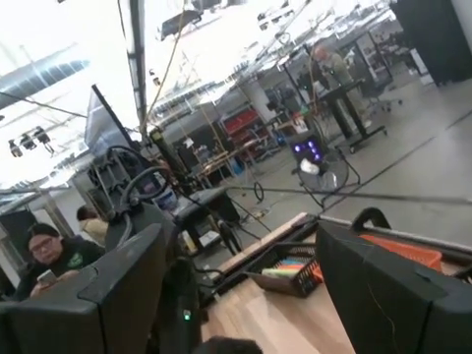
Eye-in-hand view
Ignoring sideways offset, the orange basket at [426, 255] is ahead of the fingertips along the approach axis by 25.6 centimetres.
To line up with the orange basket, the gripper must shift right.
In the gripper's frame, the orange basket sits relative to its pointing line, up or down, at 18.3 centimetres down.
